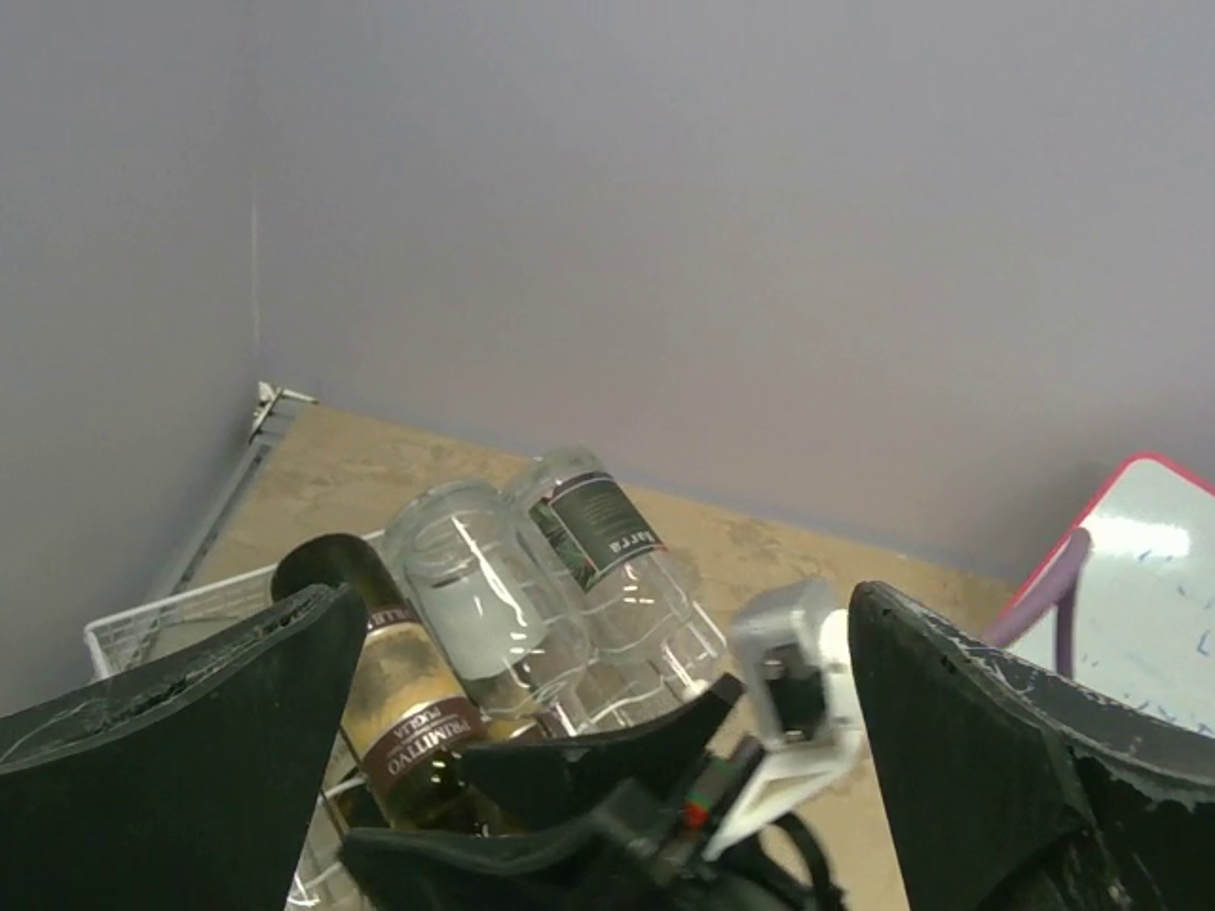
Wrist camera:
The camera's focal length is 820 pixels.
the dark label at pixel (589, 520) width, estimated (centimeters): 6.7
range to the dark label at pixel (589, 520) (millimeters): 591
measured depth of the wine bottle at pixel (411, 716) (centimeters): 46.8
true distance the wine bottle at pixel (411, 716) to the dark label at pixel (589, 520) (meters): 0.187
